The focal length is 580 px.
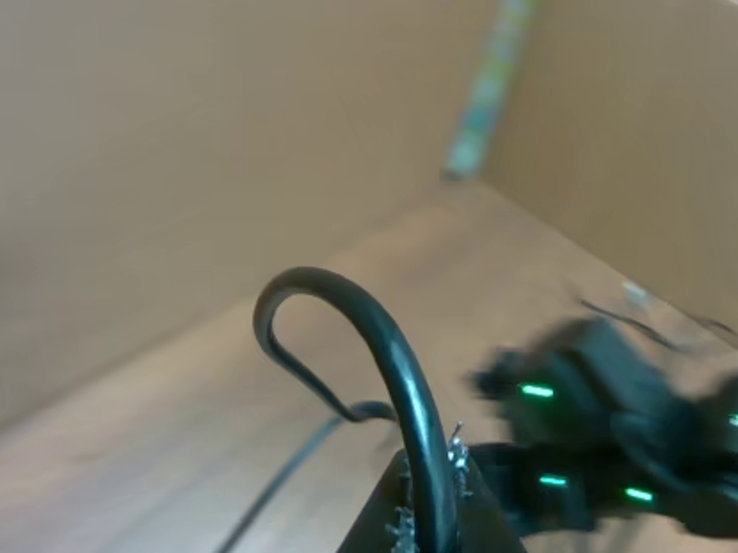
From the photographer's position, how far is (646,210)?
0.850m

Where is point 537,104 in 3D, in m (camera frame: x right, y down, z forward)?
(0.274, -0.279, 0.906)

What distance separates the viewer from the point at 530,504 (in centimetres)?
37.8

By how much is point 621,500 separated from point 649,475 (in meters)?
0.038

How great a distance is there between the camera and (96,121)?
49.5 centimetres

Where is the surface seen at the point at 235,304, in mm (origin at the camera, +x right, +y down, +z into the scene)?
(-166, 36, 761)

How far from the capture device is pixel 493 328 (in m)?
0.797

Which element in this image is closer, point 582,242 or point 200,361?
point 200,361

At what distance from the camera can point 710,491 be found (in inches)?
10.50

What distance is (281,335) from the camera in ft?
2.407

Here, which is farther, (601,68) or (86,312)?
(601,68)

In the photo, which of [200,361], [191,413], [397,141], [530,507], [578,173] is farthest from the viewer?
[578,173]

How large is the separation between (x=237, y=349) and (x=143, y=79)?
328 millimetres

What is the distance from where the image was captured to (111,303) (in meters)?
0.620

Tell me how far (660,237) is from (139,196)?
725 millimetres

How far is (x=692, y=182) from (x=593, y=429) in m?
0.616

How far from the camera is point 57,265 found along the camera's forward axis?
0.550 m

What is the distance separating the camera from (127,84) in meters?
0.493

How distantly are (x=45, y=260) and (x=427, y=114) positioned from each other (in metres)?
0.534

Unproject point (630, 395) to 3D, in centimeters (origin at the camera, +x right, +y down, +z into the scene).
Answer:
(14.7, 6.7, 30.8)

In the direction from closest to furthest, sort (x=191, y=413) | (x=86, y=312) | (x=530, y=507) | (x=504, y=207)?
(x=530, y=507) < (x=86, y=312) < (x=191, y=413) < (x=504, y=207)

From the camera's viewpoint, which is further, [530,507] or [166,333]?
[166,333]

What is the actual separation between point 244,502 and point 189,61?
1.356ft
